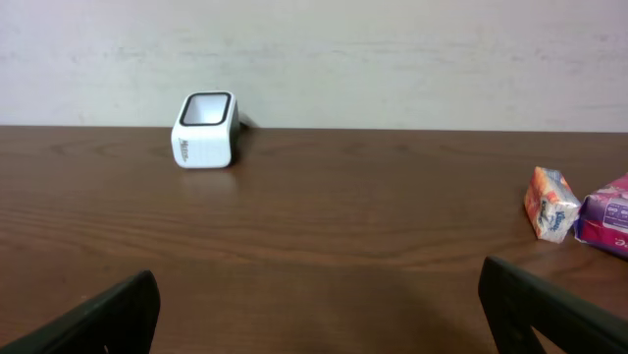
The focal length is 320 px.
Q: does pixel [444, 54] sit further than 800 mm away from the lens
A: no
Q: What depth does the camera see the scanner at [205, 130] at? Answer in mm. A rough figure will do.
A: 461 mm
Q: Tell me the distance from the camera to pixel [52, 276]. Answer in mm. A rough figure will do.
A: 314 mm
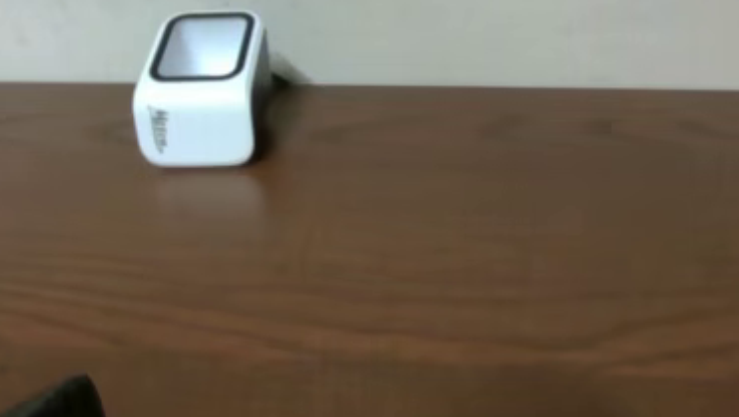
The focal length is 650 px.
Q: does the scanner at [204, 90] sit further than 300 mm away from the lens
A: yes
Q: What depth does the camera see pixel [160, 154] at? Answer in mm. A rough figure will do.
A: 491 mm
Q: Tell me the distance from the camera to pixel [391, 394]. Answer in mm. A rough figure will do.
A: 308 mm
